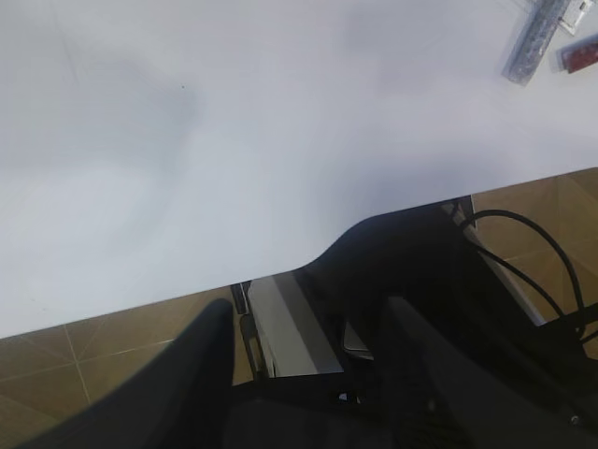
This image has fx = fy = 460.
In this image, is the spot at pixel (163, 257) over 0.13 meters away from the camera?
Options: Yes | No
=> Yes
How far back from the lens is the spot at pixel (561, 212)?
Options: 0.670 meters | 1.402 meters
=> 1.402 meters
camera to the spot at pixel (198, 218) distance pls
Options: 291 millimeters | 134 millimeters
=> 291 millimeters
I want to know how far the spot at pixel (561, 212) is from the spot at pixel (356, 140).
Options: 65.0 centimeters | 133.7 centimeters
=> 133.7 centimeters
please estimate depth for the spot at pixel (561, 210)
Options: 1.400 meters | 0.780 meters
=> 1.400 meters
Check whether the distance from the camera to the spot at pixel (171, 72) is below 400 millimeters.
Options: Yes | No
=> Yes
